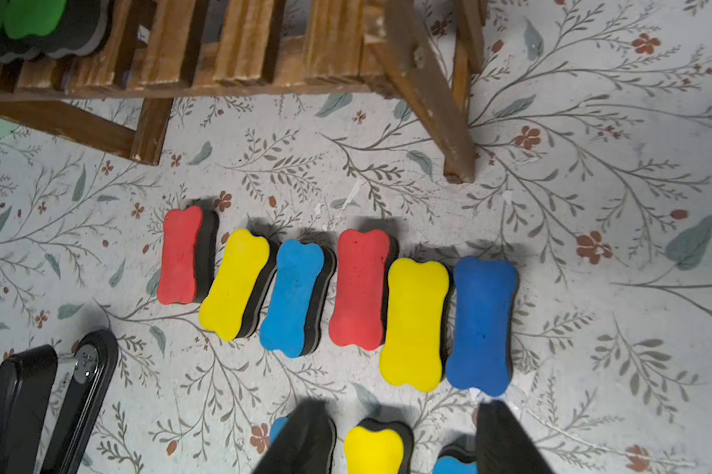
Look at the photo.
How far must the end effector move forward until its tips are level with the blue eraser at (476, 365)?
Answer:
About 10.0 centimeters
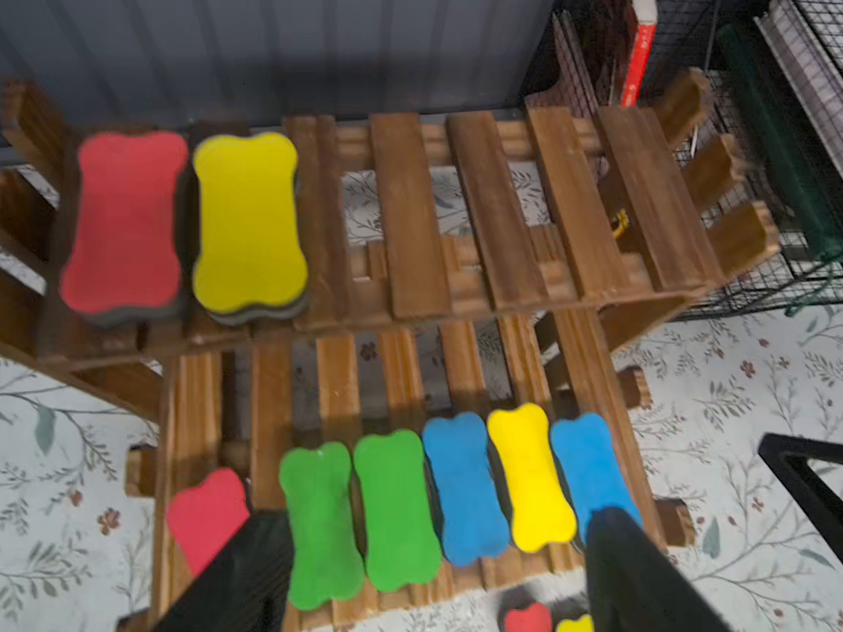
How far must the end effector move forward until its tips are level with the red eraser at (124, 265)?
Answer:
About 8.9 centimeters
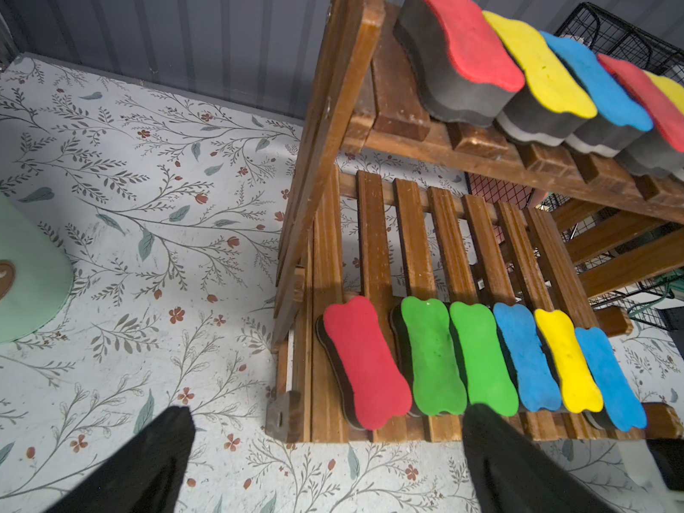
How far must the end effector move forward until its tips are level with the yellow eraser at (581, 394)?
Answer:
About 7.6 centimeters
